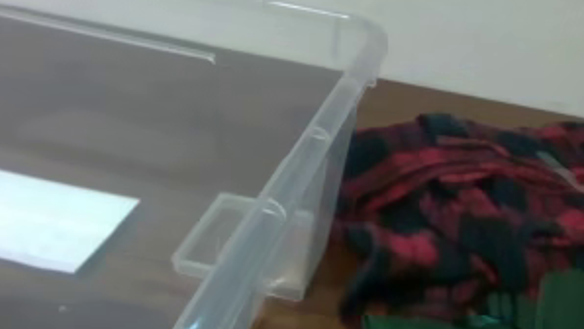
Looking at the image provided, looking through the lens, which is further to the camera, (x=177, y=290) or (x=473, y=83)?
(x=473, y=83)

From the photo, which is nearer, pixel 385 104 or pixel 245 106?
pixel 245 106

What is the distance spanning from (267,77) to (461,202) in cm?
13.3

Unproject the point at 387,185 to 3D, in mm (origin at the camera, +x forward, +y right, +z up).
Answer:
(387, 59, -12)

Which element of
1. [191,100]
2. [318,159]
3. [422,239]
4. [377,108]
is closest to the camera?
[318,159]

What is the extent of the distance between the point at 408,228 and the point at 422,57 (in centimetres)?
28.8

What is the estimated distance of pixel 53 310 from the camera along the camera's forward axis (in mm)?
335

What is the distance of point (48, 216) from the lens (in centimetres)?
39.8

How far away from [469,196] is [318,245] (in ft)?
0.30

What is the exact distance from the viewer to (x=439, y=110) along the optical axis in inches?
22.31

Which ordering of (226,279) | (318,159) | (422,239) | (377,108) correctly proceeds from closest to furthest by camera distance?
1. (226,279)
2. (318,159)
3. (422,239)
4. (377,108)

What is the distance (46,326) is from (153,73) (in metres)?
0.15

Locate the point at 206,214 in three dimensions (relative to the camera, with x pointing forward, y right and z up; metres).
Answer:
(0.398, -0.049, -0.030)

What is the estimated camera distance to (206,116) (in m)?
0.40

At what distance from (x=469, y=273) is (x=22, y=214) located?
257mm

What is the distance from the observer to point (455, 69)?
59.6 cm

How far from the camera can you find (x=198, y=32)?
0.38 meters

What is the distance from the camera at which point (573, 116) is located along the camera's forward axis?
58.0cm

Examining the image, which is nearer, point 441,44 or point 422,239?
point 422,239

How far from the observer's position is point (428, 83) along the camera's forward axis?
61.1 cm

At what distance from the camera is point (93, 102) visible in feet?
1.37

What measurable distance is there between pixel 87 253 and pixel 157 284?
4.7 centimetres

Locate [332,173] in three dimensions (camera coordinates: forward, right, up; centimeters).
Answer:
(34.4, 2.3, -0.5)
